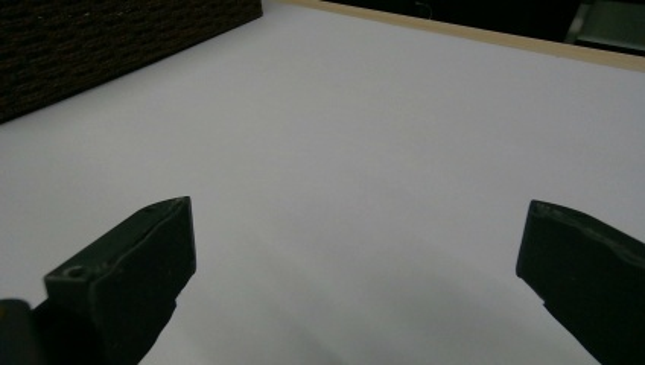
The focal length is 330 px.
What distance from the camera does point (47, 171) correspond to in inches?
10.82

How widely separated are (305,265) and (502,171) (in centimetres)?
15.2

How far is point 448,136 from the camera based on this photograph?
261mm

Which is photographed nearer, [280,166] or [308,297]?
[308,297]

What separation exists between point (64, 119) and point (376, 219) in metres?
0.33

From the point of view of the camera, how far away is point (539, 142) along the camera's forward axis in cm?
24.6

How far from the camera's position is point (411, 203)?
21.8 cm

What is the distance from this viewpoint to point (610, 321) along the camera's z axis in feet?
0.22

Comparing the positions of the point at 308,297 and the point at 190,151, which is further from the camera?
the point at 190,151

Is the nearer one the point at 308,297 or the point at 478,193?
the point at 308,297

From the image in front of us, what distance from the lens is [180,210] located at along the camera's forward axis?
8.1 centimetres

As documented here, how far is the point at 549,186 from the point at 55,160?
389 mm

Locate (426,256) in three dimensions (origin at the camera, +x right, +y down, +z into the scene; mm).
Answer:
(61, 42, 189)

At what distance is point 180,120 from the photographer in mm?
313

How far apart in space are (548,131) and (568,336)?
163mm

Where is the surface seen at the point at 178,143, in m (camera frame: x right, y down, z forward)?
(-0.124, -0.035, 0.287)

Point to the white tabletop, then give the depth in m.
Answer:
[365,152], 0.256 m

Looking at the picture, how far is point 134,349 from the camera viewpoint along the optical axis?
6.4 cm
